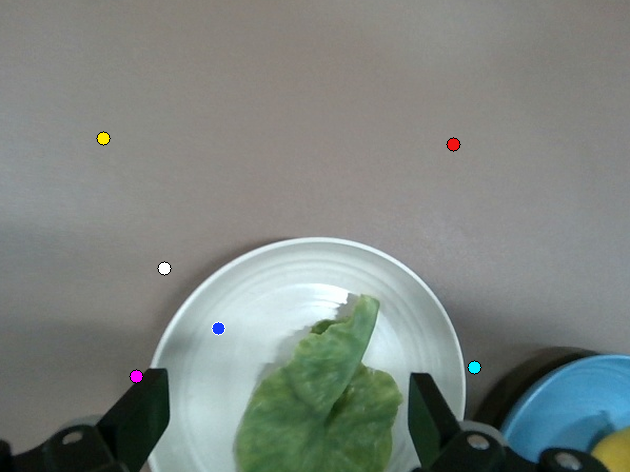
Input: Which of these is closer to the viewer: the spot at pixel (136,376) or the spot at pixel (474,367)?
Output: Of the spot at pixel (136,376) and the spot at pixel (474,367), the shallower in depth is the spot at pixel (136,376).
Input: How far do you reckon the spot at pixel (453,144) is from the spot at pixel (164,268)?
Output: The direct distance between the spot at pixel (453,144) and the spot at pixel (164,268) works out to 0.218 m.
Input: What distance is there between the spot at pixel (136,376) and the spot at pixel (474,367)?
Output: The Euclidean distance from the spot at pixel (136,376) to the spot at pixel (474,367) measures 0.232 m.
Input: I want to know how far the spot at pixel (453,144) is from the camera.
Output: In camera coordinates, the spot at pixel (453,144) has a depth of 0.299 m.
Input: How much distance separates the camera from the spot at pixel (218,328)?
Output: The range from the camera to the spot at pixel (218,328) is 0.250 m.
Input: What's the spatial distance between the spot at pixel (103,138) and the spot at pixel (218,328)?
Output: Measured point to point, the spot at pixel (103,138) and the spot at pixel (218,328) are 0.136 m apart.
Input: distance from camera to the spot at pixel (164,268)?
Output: The z-distance from the camera to the spot at pixel (164,268) is 0.254 m.
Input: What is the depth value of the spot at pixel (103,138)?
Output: Along the camera's viewing axis, the spot at pixel (103,138) is 0.248 m out.
